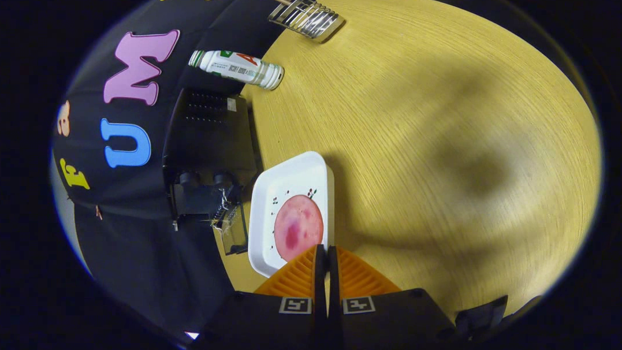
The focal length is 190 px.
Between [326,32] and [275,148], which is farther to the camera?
[275,148]

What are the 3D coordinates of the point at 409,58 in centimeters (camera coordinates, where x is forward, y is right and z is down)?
(14.4, 10.1, -14.4)

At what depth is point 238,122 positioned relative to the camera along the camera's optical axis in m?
0.380

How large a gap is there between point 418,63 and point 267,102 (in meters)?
0.336

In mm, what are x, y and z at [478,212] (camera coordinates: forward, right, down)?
(100, 127, 35)

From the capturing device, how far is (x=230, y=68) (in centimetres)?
27.5

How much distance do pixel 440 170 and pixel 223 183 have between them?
329 mm

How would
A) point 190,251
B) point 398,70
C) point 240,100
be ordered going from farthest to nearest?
point 190,251 → point 240,100 → point 398,70

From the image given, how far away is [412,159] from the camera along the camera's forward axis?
15.1 cm

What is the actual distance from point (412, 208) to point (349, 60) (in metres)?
0.227

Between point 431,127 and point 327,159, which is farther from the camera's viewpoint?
point 327,159

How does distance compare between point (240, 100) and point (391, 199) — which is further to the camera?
point (240, 100)

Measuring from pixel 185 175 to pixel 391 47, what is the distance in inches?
14.37

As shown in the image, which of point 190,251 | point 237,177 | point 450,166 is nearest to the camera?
point 450,166

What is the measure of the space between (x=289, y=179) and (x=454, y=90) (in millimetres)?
215

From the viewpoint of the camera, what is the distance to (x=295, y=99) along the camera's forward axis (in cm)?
30.1

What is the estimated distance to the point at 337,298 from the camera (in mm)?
73

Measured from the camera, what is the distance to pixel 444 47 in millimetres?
109

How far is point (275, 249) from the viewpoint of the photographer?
227 millimetres

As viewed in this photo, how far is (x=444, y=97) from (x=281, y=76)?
1.065 ft

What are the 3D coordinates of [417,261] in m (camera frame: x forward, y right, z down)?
(0.135, 0.094, 0.092)

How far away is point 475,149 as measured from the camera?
0.341 feet

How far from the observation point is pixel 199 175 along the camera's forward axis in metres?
0.283
